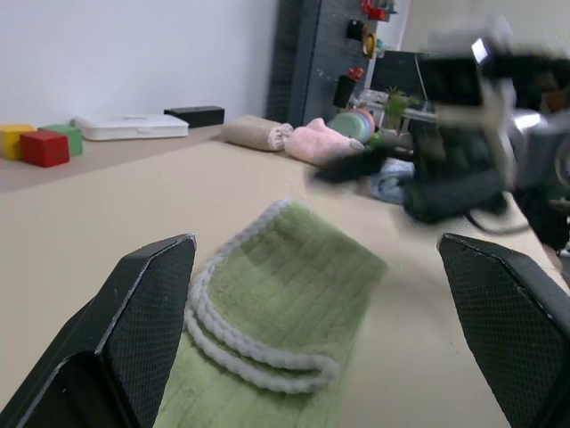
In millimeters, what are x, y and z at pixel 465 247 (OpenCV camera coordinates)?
(45, 8, 87)

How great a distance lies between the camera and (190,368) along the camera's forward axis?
0.196m

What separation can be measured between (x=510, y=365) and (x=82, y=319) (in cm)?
8.3

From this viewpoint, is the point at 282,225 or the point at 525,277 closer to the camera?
the point at 525,277

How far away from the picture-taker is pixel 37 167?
0.469 meters

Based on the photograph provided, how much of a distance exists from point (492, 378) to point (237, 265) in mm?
229

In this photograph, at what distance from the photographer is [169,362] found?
81mm

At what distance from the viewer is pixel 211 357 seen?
0.202 metres

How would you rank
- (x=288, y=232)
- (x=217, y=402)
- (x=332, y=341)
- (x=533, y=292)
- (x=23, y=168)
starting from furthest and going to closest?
(x=23, y=168)
(x=288, y=232)
(x=332, y=341)
(x=217, y=402)
(x=533, y=292)

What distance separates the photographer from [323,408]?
189 millimetres

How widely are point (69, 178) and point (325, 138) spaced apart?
0.450 m

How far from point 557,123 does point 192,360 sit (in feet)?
0.952

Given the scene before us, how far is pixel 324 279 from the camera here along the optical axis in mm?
294

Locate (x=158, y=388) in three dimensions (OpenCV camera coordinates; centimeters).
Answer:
(-2.7, 3.7, 7.4)

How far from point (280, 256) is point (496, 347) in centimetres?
24.0

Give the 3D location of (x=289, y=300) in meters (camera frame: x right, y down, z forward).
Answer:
(0.003, 0.063, 0.263)

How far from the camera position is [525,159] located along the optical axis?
0.831ft

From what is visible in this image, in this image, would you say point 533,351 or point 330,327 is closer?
point 533,351

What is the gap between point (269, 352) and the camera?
209mm

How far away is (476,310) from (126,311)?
7.7cm

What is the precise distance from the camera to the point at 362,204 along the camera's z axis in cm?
50.7

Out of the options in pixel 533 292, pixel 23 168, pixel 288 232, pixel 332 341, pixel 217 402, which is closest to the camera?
pixel 533 292
